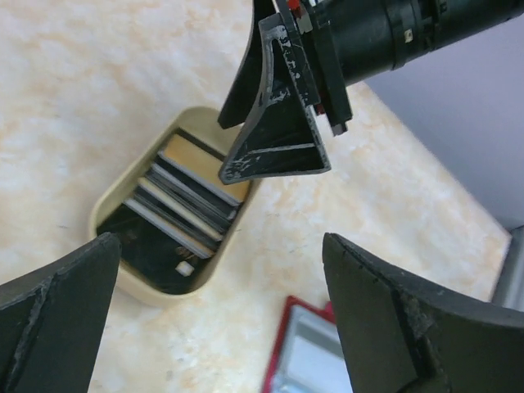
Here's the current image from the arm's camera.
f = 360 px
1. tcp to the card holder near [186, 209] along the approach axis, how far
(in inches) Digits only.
4.3
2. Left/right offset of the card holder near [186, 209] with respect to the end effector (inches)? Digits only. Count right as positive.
-1.1
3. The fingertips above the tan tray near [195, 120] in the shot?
no
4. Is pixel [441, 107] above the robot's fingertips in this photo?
yes
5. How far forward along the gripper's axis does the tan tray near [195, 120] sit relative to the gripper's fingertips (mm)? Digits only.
200
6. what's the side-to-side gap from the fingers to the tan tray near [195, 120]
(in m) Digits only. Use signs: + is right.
-0.024
